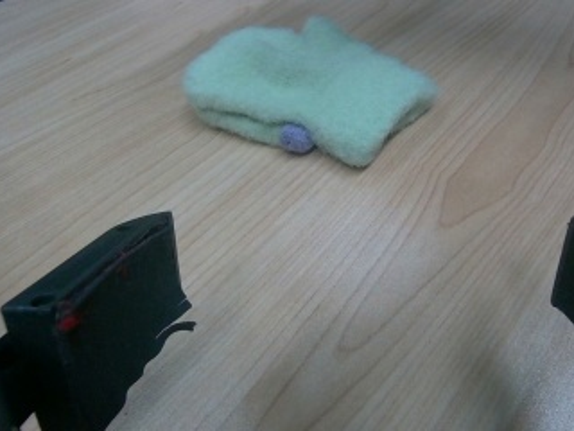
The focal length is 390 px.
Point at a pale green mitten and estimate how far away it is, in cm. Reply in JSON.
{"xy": [302, 90], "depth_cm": 17.9}
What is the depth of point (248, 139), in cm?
18.9
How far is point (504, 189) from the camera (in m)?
0.151
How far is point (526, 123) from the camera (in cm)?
17.4
